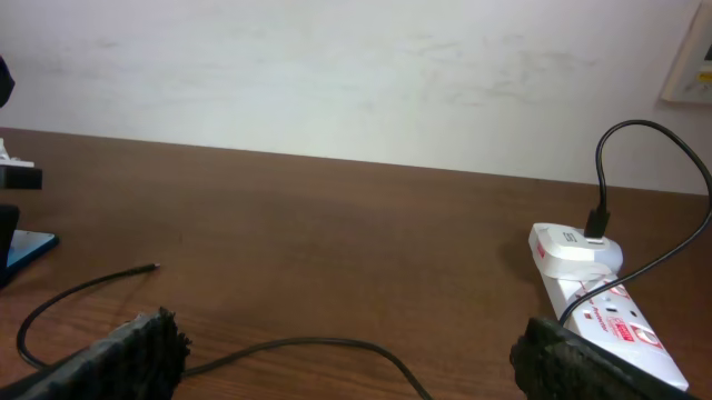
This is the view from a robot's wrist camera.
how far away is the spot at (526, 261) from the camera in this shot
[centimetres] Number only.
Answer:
40.1
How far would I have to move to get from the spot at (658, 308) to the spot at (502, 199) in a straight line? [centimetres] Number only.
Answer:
22.6
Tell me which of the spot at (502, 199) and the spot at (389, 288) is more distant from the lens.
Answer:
spot at (502, 199)
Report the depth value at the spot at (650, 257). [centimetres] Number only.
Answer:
41.8
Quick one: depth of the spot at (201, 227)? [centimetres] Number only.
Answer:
44.2
